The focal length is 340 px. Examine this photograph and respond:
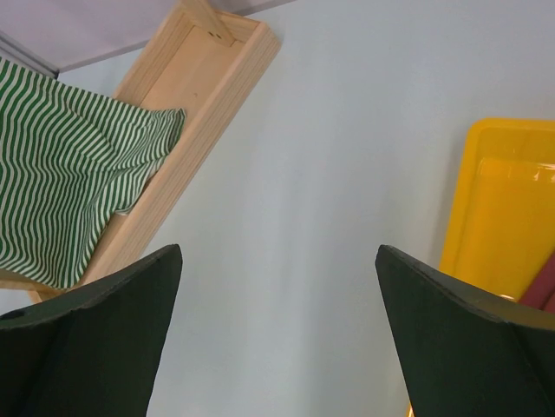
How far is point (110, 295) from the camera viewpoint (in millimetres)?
89

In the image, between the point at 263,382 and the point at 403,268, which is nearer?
the point at 403,268

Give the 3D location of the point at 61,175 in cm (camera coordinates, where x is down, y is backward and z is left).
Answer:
(-5.9, -55.3, 36.3)

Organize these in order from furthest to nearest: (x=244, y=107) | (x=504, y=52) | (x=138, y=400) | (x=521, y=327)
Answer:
1. (x=244, y=107)
2. (x=504, y=52)
3. (x=138, y=400)
4. (x=521, y=327)

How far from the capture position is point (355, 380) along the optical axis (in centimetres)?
36.0

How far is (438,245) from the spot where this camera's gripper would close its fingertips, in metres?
0.275

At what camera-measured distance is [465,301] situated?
3.31 inches

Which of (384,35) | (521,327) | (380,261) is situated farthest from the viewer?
(384,35)

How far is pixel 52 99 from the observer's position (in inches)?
20.41

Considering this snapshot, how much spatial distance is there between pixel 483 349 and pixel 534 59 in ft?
1.436

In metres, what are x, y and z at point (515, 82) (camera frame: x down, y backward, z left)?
(-0.145, -0.378, -0.264)

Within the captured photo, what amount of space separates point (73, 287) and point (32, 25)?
23.60 inches

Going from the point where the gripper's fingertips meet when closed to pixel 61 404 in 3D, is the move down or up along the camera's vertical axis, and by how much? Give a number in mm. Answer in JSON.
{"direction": "down", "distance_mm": 25}

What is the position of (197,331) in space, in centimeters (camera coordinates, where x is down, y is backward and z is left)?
(16.4, -45.9, 11.4)

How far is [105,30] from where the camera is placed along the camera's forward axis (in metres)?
0.731

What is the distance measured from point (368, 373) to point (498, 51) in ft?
1.306

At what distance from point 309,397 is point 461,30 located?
480 mm

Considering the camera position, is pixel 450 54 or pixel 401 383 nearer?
pixel 401 383

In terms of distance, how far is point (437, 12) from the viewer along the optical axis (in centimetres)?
44.5

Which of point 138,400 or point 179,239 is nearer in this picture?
point 138,400

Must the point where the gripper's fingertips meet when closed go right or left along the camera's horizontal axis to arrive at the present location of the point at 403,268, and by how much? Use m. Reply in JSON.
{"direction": "right", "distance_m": 0.044}

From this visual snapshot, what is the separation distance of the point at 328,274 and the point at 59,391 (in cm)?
35.3

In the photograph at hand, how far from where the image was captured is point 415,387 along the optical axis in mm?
108

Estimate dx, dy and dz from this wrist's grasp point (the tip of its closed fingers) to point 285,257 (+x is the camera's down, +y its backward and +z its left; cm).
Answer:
(4.3, -28.6, -0.7)

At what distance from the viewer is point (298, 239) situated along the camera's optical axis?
0.435m

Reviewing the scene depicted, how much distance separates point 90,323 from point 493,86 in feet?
1.496

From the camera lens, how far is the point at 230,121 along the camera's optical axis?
0.544 metres
